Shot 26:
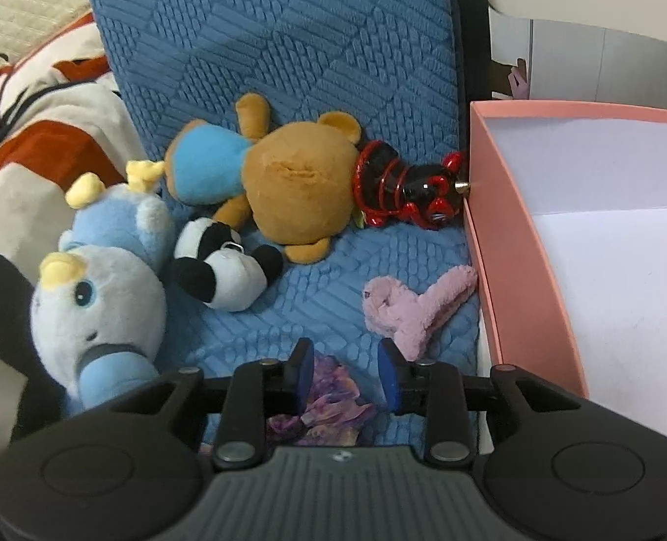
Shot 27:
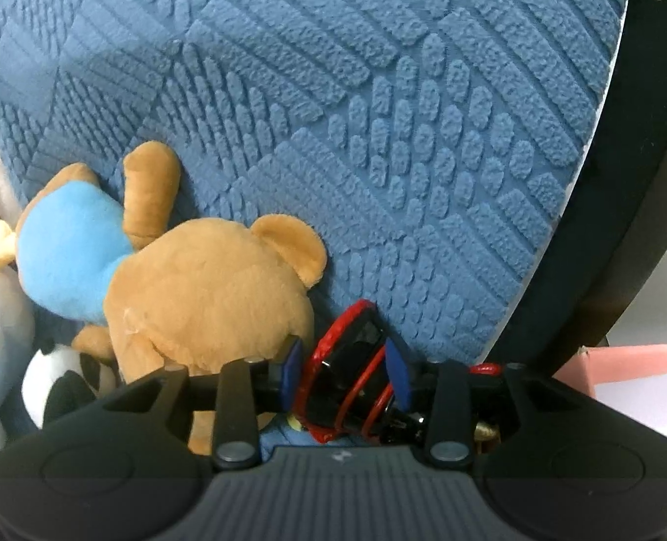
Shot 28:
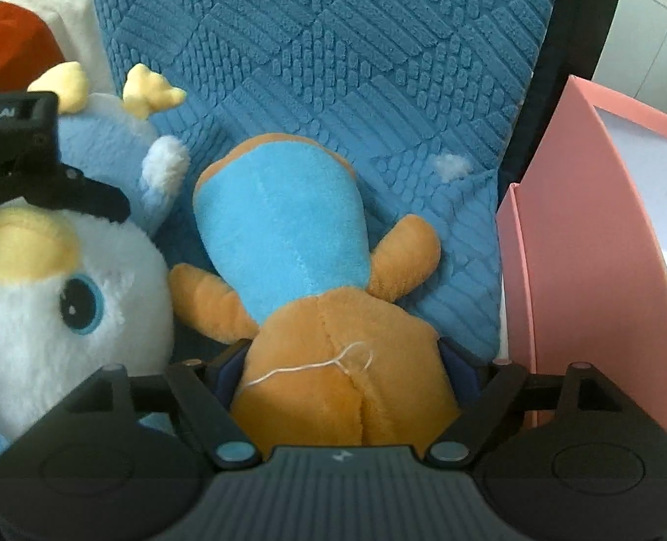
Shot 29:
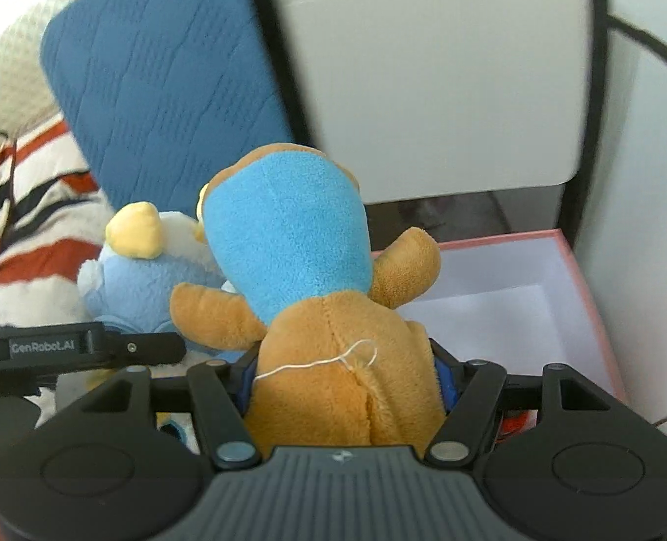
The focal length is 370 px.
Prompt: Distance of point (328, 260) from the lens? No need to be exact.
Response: 12cm

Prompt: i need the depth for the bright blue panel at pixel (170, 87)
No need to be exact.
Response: 33cm

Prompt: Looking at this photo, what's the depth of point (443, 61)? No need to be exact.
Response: 26cm

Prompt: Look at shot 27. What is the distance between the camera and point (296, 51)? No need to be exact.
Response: 11cm

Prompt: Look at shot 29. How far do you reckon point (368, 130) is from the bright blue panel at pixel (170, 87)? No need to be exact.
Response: 22cm

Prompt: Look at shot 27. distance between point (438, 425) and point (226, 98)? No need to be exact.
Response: 14cm

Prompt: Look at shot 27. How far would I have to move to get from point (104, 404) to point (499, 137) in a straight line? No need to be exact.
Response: 14cm

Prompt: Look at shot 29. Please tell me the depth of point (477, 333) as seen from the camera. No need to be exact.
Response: 45cm

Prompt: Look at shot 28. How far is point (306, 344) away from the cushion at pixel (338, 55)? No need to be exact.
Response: 19cm

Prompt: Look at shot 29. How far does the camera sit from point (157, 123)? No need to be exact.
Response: 37cm

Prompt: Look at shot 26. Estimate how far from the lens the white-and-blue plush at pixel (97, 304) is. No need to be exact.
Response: 21cm

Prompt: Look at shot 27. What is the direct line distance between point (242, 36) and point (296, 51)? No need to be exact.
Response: 2cm

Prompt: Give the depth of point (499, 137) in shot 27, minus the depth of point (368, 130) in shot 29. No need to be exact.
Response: -21cm

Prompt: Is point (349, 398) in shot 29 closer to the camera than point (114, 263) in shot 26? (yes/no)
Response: Yes

